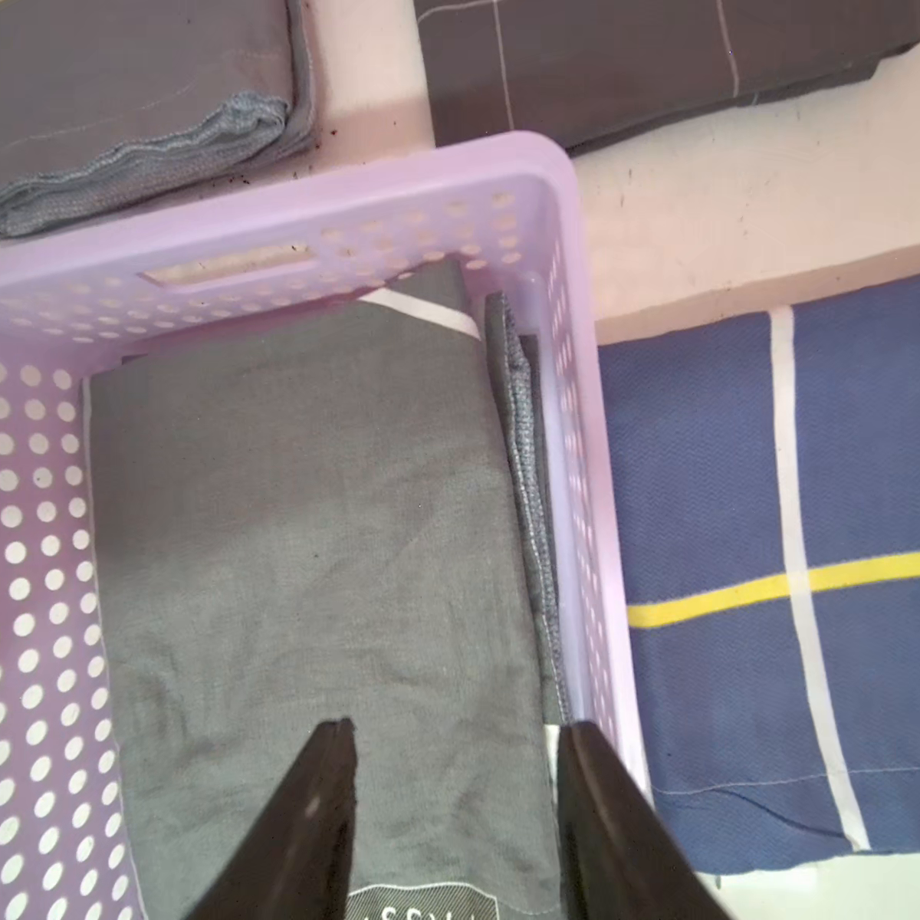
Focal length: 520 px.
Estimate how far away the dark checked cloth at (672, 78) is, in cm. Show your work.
Physical size ~ 18.4 cm
Edges: (426, 78), (869, 78)
Apparent size = 869 - 426 = 443 px
Distance = focal length * physical size / apparent size = 520 * 18.4 / 443 = 21.6 cm
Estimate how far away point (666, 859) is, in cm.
6.3
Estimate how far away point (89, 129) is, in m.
0.247
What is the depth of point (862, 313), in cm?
19.9
